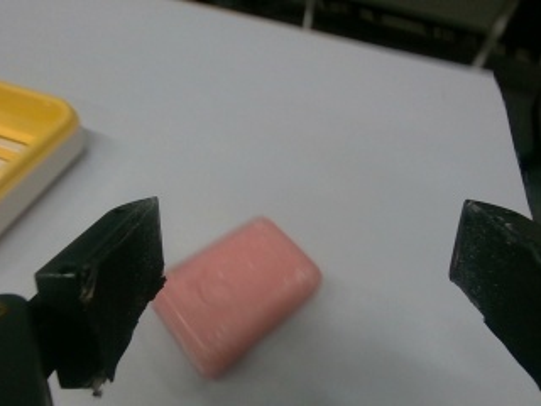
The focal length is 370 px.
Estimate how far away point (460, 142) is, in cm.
32.7
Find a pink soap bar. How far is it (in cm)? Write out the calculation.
Position in the image: (237, 288)
Opposite edges: (176, 339), (290, 240)
Apparent size = sqrt((290 - 176)^2 + (339 - 240)^2) = 151 px
Physical size: about 7.5 cm
Depth = focal length * physical size / apparent size = 370 * 7.5 / 151 = 18.4 cm
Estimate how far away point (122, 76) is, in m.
0.333
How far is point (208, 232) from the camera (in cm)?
23.3
